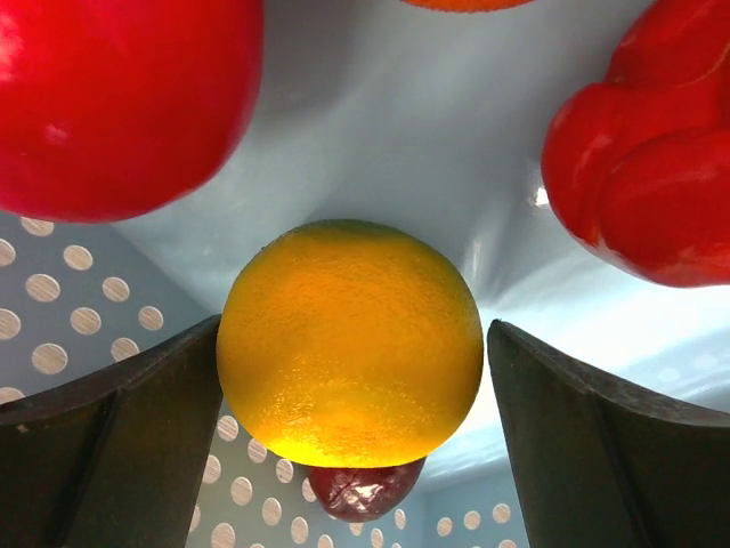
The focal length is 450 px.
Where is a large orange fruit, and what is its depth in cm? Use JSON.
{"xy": [350, 341], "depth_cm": 11.5}
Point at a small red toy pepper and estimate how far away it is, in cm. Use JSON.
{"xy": [637, 151], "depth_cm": 8.3}
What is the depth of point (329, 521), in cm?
17.5
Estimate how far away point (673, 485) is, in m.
0.060
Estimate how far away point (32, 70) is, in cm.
6.5
